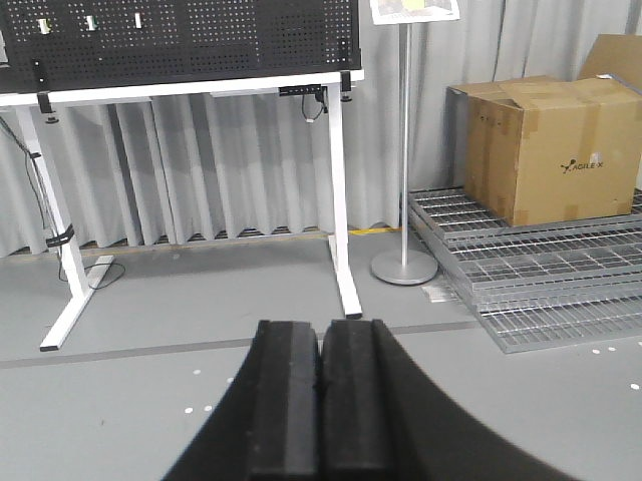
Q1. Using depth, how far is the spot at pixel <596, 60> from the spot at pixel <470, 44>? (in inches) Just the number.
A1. 21.6

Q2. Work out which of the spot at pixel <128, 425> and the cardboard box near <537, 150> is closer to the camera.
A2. spot at pixel <128, 425>

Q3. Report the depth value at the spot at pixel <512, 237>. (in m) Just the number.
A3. 1.916

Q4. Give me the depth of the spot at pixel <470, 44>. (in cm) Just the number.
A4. 228.1

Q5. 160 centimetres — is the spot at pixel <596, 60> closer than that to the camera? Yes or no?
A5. no

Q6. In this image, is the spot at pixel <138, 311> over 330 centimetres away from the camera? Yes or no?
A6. no

